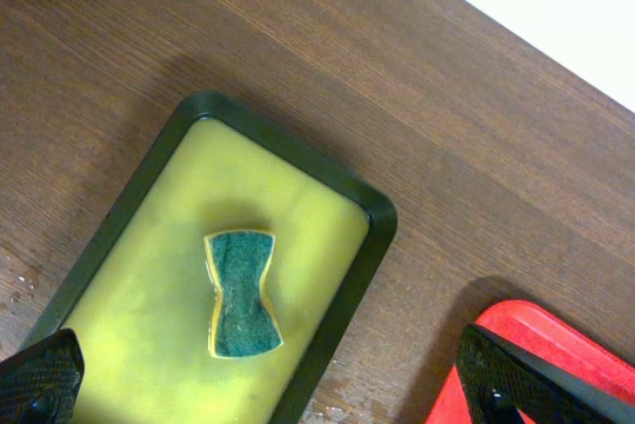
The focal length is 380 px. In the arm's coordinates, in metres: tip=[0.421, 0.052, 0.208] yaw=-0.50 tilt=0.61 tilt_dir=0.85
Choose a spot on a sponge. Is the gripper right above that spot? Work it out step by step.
Sponge: at (244, 336)
Spot straight below the gripper: (232, 293)
Gap right in the image: about 0.010 m
Gap up in the image: about -0.030 m
Image right, in the arm's axes = (cos(yaw), sin(yaw)) = (cos(-0.50), sin(-0.50)) = (0.878, -0.479)
Image up, in the arm's axes = (-sin(yaw), cos(yaw)) = (0.479, 0.878)
Move = gap right * image right + gap up * image up = 0.010 * (0.878, -0.479) + (-0.030) * (0.479, 0.878) = (-0.006, -0.031) m
Goal = tip + move = (0.421, 0.052) + (-0.006, -0.031) = (0.415, 0.021) m
Length of the move = sqrt((-0.006)^2 + (-0.031)^2) = 0.032 m
Lined up (within 0.02 m)? 0.032 >= 0.02, so no
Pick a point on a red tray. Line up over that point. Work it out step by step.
Red tray: at (513, 318)
Spot straight below the gripper: (232, 293)
Gap right in the image: about 0.253 m
Gap up in the image: about -0.023 m
Image right, in the arm's axes = (cos(yaw), sin(yaw)) = (cos(-0.50), sin(-0.50)) = (0.878, -0.479)
Image up, in the arm's axes = (-sin(yaw), cos(yaw)) = (0.479, 0.878)
Move = gap right * image right + gap up * image up = 0.253 * (0.878, -0.479) + (-0.023) * (0.479, 0.878) = (0.211, -0.141) m
Goal = tip + move = (0.421, 0.052) + (0.211, -0.141) = (0.632, -0.089) m
Length of the move = sqrt(0.211^2 + (-0.141)^2) = 0.254 m
Lined up to begin with (within 0.02 m)? 0.254 >= 0.02, so no
